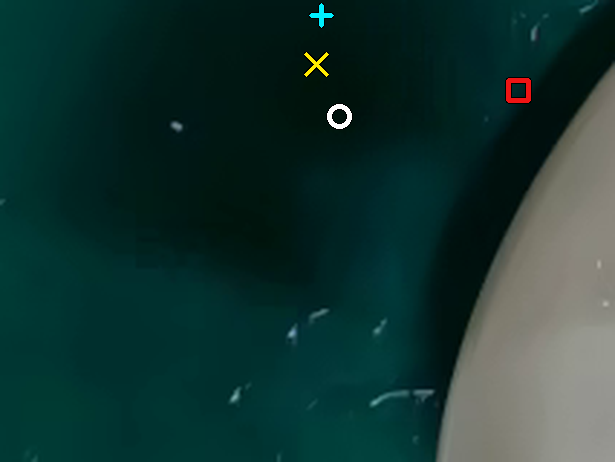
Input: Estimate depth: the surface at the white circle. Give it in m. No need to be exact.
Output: 0.12
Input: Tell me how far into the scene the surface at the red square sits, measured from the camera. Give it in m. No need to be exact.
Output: 0.12
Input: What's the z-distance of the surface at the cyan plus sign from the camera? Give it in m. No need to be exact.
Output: 0.12
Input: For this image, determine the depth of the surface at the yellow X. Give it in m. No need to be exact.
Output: 0.12
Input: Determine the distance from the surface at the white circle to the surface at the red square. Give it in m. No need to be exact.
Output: 0.02
